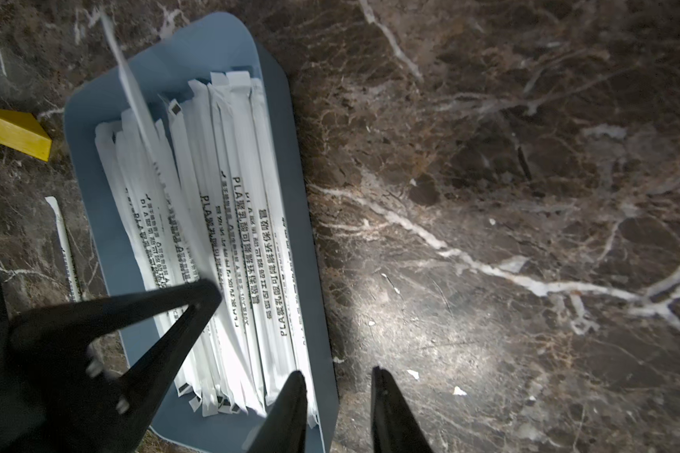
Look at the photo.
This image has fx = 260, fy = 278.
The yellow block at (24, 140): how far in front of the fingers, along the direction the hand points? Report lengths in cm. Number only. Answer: 22.2
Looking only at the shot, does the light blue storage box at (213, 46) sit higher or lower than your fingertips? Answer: higher
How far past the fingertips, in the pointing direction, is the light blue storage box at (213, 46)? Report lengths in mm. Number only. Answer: 121
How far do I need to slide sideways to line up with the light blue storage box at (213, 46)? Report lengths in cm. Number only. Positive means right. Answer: -7.4
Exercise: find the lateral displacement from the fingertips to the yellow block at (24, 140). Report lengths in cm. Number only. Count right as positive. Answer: -33.2
